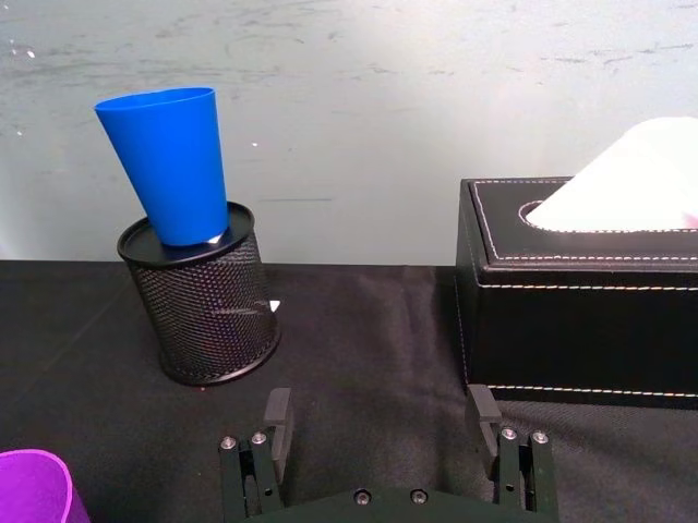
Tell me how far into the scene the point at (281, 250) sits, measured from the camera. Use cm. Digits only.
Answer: 73.1
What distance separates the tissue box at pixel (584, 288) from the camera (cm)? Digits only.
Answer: 20.9
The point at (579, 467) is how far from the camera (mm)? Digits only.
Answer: 215
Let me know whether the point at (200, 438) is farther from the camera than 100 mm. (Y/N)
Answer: Y.
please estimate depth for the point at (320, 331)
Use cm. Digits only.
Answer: 32.3
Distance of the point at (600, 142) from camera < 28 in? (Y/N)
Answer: Y.
